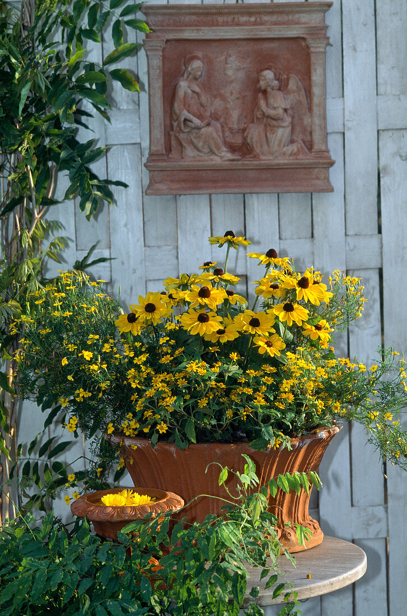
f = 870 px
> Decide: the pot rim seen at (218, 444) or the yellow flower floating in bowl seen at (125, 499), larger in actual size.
The pot rim
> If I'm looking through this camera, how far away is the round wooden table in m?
1.57 meters
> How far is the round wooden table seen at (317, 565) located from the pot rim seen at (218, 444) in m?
0.28 meters
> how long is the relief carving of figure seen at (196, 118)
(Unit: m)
0.24 meters
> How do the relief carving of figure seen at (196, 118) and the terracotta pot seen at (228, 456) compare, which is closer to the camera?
The terracotta pot
